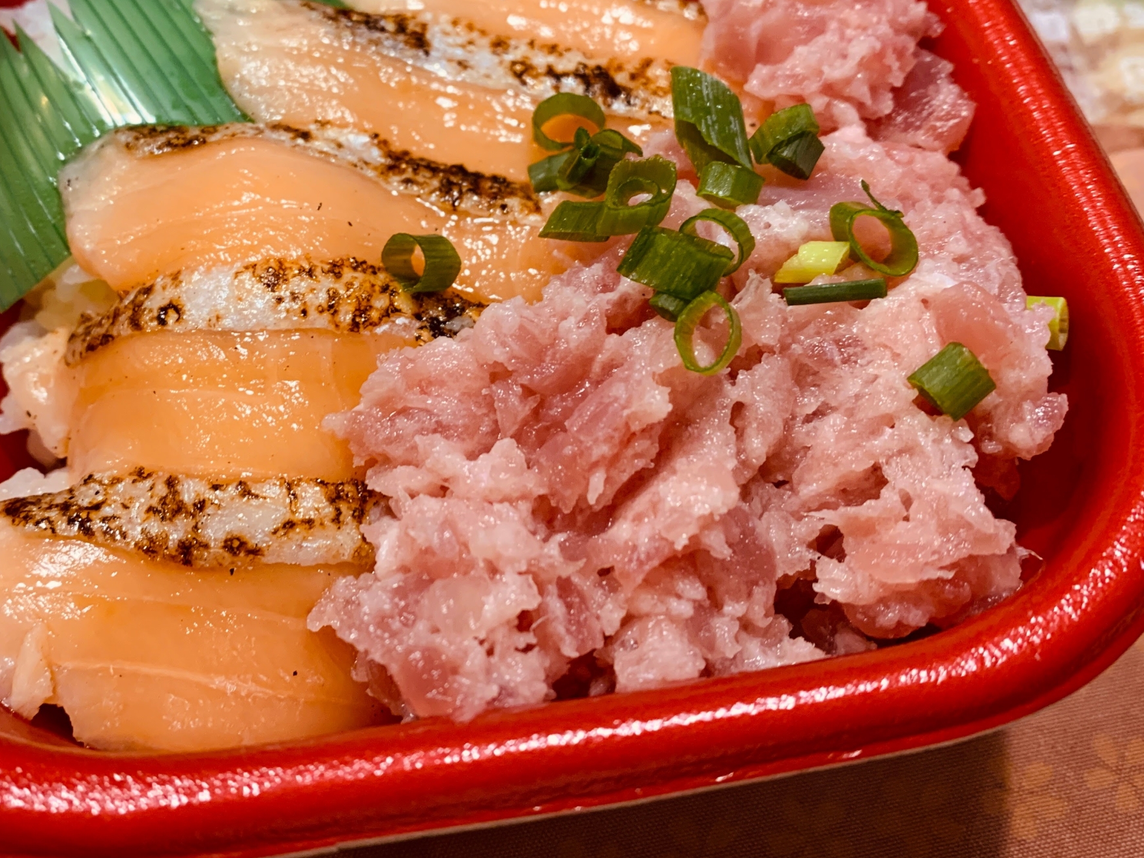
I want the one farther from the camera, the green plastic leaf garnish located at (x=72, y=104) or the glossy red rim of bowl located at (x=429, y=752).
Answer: green plastic leaf garnish
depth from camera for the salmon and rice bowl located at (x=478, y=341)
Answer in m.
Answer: 0.144
